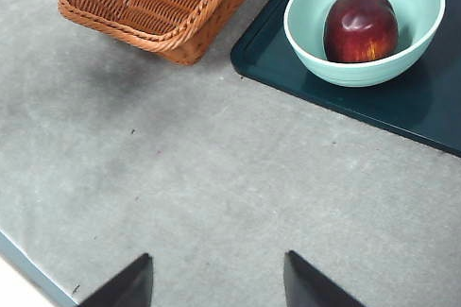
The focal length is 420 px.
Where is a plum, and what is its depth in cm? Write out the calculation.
Pixel: (360, 25)
Edges: (325, 25), (397, 25)
Span in the image = 397 − 325 = 72 px
Real span ≈ 5.4 cm
Depth = focal length × real span ÷ span in the image = 420 × 5.4 ÷ 72 = 31.5 cm
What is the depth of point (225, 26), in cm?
46.0
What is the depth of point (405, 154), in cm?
33.1
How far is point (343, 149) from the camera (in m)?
0.349
